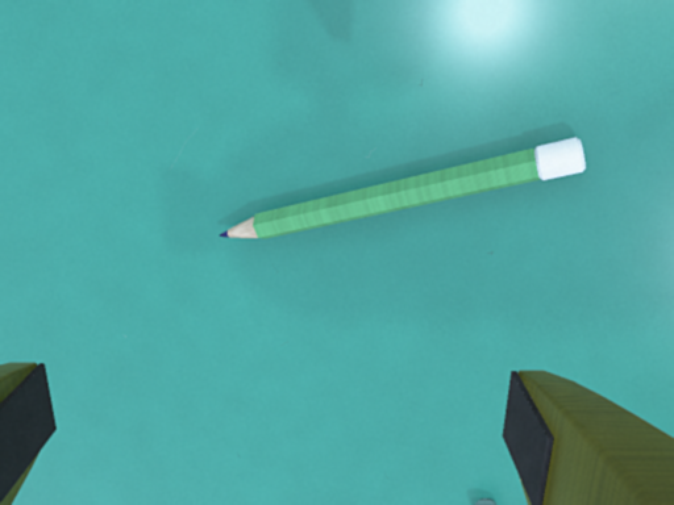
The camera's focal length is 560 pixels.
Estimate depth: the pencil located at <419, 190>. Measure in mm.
189 mm

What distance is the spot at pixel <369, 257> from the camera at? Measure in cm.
21.8 cm

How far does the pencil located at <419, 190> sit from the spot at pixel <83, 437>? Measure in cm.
25.8 cm

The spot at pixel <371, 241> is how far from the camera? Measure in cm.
21.5 cm

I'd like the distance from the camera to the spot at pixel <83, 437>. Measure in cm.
32.6 cm

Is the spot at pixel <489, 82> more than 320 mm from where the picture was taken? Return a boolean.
False

